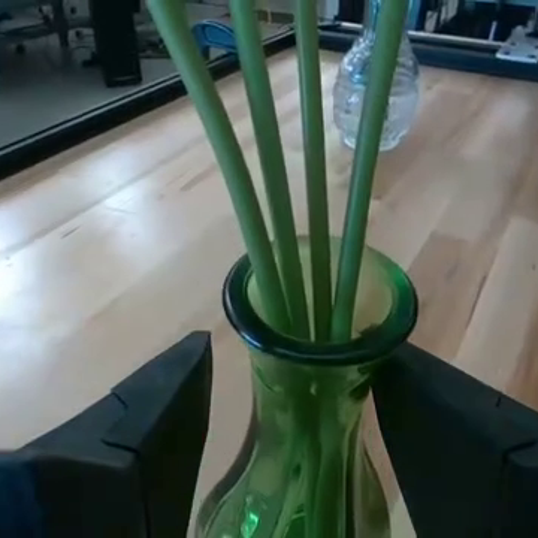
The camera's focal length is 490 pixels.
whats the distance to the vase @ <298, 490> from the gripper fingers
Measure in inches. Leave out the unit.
1.1
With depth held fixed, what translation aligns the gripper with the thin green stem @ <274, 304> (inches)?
left by 0.2 and up by 0.7
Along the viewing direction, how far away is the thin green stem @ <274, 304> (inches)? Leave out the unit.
3.6
